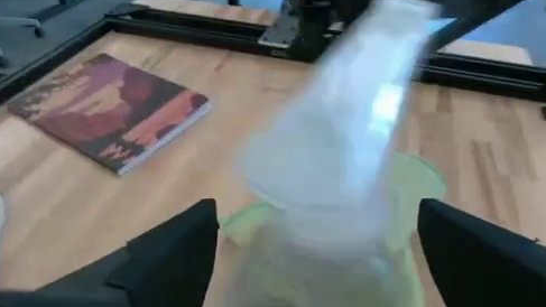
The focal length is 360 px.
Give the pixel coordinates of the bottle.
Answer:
(342, 164)

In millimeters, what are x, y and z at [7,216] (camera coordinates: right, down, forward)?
(-265, 63, 370)

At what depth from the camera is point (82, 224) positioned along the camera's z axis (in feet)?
1.194

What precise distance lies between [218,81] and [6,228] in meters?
0.326

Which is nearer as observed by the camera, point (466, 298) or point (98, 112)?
point (466, 298)

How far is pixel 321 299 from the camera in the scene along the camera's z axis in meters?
0.300

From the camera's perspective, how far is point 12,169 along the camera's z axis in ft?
1.383

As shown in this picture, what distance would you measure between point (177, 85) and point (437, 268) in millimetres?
495

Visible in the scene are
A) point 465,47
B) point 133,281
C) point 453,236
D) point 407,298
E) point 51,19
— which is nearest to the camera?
point 133,281

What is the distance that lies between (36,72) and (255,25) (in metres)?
0.366

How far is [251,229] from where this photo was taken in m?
0.357

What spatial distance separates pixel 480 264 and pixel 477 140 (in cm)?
43.8

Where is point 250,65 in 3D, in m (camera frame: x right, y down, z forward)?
(-0.036, -0.145, 0.602)

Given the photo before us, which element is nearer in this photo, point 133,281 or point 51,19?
point 133,281

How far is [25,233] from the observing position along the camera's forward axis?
1.166 ft

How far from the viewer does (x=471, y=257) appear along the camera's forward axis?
7.8cm

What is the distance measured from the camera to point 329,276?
31.4 cm

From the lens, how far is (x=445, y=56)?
1.857 feet
